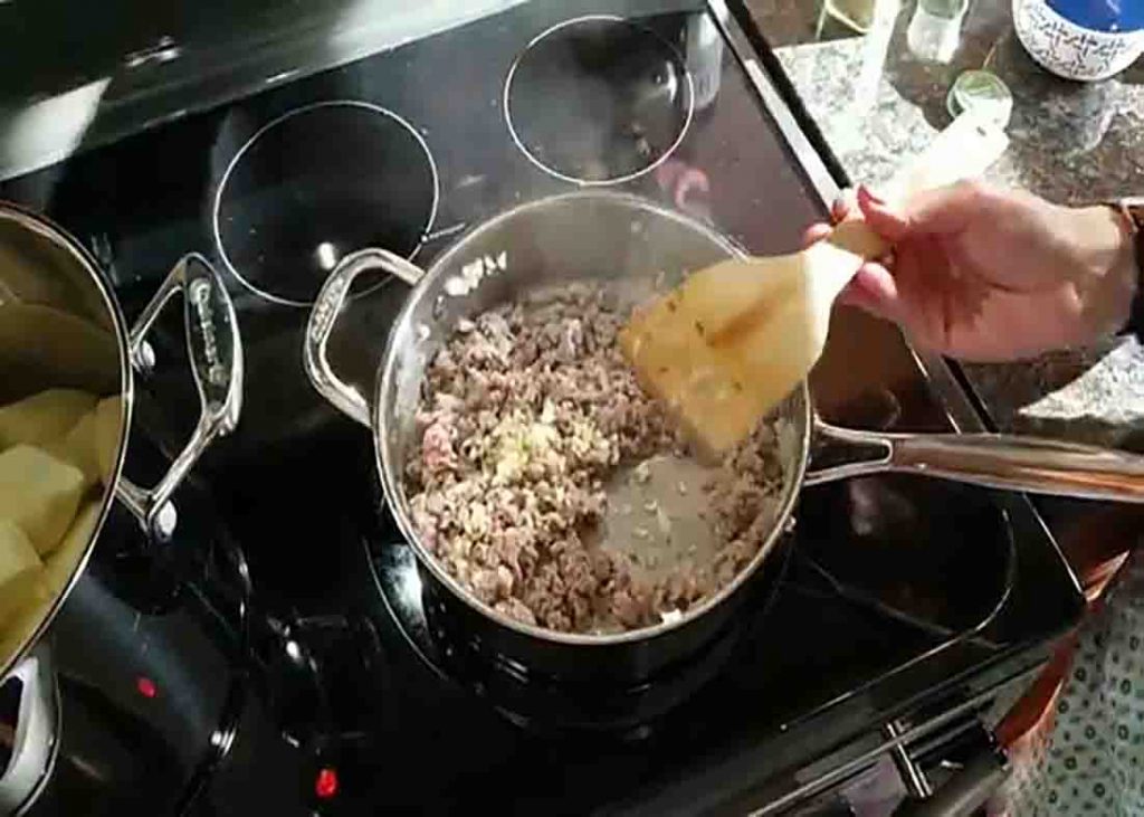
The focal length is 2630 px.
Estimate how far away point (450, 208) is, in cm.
168.3
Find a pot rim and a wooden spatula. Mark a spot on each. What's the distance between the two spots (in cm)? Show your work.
Pot rim: at (397, 468), depth ≈ 153.7 cm
Wooden spatula: at (771, 306), depth ≈ 150.9 cm
Gap in the image plane ≈ 23.6 cm
Depth gap = 153.7 − 150.9 = 2.8 cm
Distance = √(gap in the image plane² + depth gap²) = √(23.6² + 2.8²) = 23.8 cm
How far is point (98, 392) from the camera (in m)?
1.521
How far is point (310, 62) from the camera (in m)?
1.728
